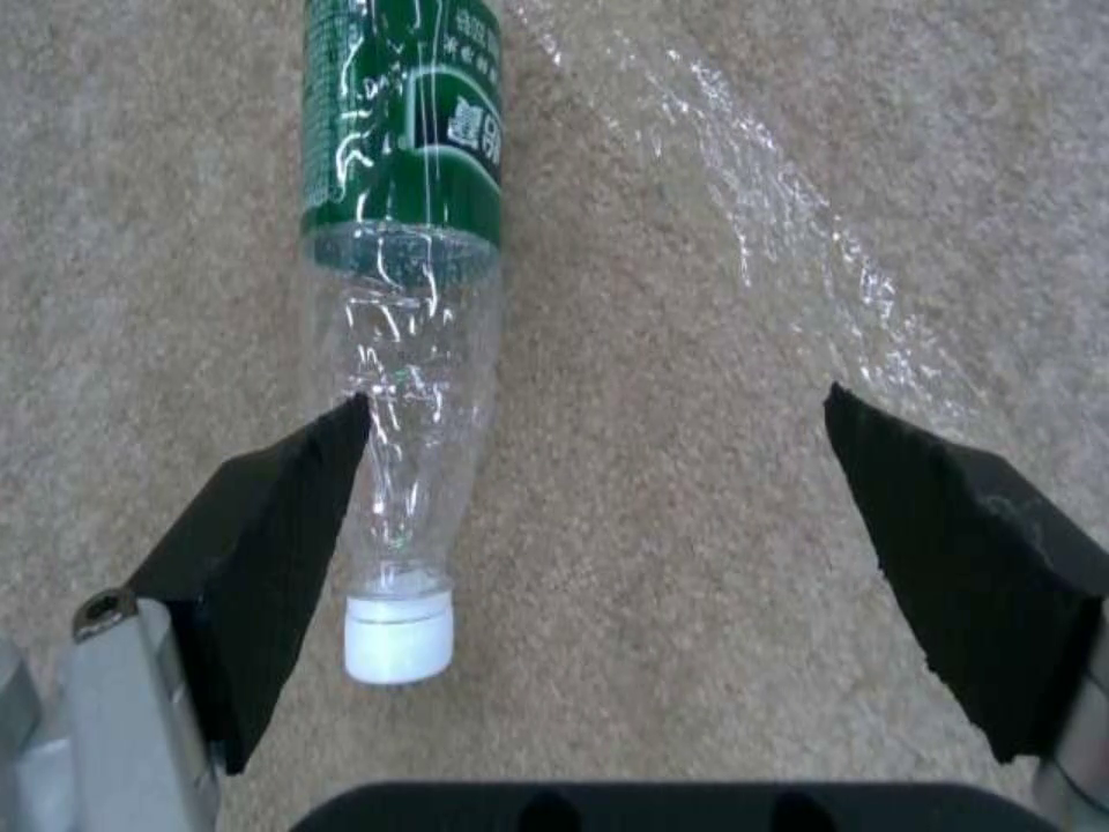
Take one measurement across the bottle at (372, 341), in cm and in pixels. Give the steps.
True size ~ 5.6 cm
Edge pixels: (304, 341), (499, 343)
Size in pixels = sqrt((499 - 304)**2 + (343 - 341)**2) = 195 px
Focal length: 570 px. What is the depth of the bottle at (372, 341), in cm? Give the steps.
Distance = focal length * true size / size in pixels = 570 * 5.6 / 195 = 16.4 cm
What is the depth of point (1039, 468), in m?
0.205
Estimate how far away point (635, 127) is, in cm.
21.4
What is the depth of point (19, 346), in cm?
20.7
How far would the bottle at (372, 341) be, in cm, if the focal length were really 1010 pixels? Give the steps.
Distance = focal length * true size / size in pixels = 1010 * 5.6 / 195 = 29.0 cm
